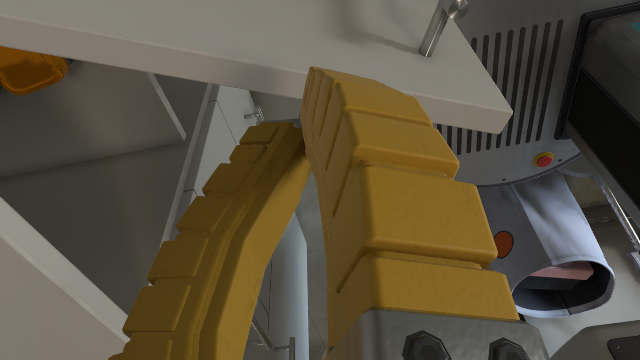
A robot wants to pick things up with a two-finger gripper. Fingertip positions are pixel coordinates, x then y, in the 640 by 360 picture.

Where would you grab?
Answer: [[532, 166], [556, 154]]

